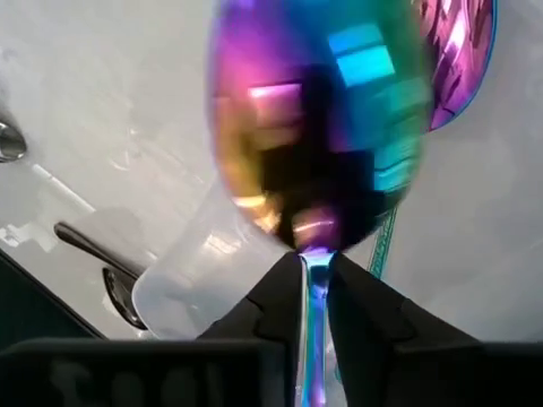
Which is farther away in this picture, the surface at (x=104, y=153) or the rainbow spoon located at (x=322, y=126)? -> The surface at (x=104, y=153)
Camera-to-surface at (x=338, y=251) range? -> ~0.099 m
Judging from the image, how far is the rainbow spoon located at (x=322, y=126) from the surface at (x=165, y=49)? -> ~0.143 m
what depth is the surface at (x=362, y=363) at -> ~0.072 m
How far into the scene is the surface at (x=165, y=49), counting from the camera? -> ~0.199 m
How far are the surface at (x=362, y=363) and the surface at (x=104, y=153) from each other? -> ~0.239 m
is the surface at (x=282, y=175) nearer to camera compared to the surface at (x=98, y=328)
Return a boolean. -> True
Could you estimate how far the surface at (x=36, y=253) is from the camera? -> ~0.370 m
